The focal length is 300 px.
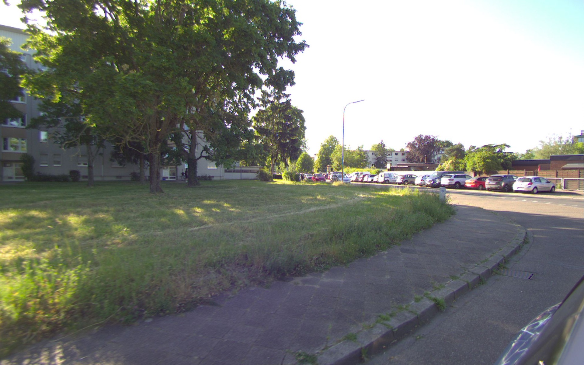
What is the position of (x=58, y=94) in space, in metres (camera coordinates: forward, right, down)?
(13.91, -10.57, -3.76)

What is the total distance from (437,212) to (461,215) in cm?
160

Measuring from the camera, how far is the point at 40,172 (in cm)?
3282

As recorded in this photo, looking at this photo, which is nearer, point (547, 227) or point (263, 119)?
point (547, 227)

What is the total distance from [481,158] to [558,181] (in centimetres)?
854

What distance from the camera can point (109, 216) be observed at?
26.3ft

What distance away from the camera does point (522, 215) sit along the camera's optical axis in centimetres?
1138

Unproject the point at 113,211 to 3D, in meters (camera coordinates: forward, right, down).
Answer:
(9.03, -5.21, 0.92)

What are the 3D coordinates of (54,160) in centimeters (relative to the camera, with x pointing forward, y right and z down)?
(3587, -2772, -208)

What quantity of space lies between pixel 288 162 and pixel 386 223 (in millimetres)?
41276

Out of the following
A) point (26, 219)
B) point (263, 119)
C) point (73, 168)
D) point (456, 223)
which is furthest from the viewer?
point (263, 119)

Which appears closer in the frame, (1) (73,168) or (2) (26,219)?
(2) (26,219)

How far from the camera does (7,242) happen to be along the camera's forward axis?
5.22m

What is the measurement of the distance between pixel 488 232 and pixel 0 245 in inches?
395

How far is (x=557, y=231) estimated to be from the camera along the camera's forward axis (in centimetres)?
825

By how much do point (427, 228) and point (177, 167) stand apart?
4156 cm

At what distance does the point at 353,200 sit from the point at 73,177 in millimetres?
33348

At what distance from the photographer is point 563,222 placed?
9.72 metres

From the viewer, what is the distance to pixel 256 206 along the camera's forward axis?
1044 centimetres

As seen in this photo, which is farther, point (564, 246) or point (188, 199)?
point (188, 199)

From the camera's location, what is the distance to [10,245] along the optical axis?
5061 millimetres

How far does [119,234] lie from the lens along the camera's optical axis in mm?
6181

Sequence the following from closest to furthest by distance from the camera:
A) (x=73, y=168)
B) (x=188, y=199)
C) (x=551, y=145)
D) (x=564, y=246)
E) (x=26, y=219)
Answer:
(x=564, y=246), (x=26, y=219), (x=188, y=199), (x=73, y=168), (x=551, y=145)
